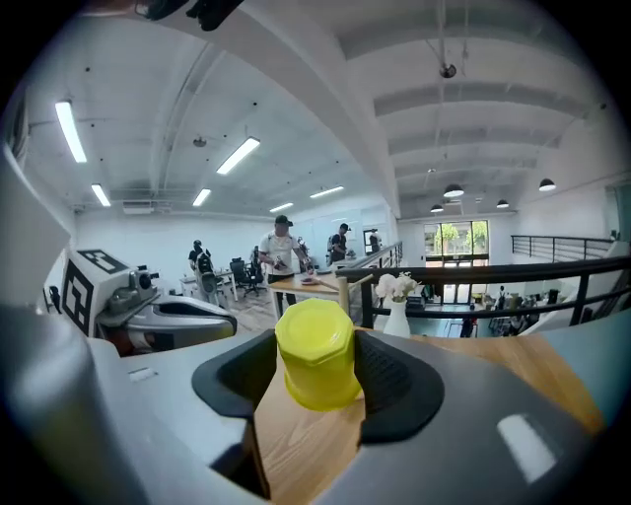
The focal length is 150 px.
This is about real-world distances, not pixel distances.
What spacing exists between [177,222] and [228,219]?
1893 mm

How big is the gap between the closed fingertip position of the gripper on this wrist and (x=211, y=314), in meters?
0.11

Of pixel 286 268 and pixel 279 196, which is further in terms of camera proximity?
pixel 279 196

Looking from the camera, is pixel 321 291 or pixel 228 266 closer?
pixel 321 291

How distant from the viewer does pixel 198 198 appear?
10.885 feet

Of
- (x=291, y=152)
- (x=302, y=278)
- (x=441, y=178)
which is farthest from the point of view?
(x=441, y=178)

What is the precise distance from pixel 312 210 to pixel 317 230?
890 mm

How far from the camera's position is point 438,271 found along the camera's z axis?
59.0cm

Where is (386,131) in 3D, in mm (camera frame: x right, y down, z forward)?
(1715, -2979, 2748)

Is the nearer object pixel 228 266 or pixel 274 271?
pixel 274 271

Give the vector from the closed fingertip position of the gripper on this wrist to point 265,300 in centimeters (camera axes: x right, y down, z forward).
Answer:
(-122.4, 104.8, 341.9)

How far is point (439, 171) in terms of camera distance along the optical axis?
3.86 m

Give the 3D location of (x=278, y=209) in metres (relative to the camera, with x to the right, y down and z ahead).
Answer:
(-1.536, -1.944, 5.979)

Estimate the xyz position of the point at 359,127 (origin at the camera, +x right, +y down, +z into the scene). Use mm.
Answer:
(415, -1209, 1117)

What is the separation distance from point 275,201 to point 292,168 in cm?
254.8

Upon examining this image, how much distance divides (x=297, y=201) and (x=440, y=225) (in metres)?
6.22

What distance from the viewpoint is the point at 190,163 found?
278.7 centimetres

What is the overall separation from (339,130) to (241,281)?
4426 mm

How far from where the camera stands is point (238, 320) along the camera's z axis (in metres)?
2.43

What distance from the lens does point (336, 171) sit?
15.532ft

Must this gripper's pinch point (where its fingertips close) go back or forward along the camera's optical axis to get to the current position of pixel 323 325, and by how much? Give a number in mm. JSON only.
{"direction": "back", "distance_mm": 20}

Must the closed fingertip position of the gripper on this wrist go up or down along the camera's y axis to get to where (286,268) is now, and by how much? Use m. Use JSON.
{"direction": "down", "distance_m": 0.133}

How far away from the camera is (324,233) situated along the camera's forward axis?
5777 mm

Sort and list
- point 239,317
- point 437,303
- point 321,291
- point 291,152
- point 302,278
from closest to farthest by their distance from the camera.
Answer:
1. point 321,291
2. point 302,278
3. point 239,317
4. point 291,152
5. point 437,303

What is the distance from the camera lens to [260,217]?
630.3 centimetres

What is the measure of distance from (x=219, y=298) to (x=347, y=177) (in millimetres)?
5889

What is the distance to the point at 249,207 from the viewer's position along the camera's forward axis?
596.1 centimetres
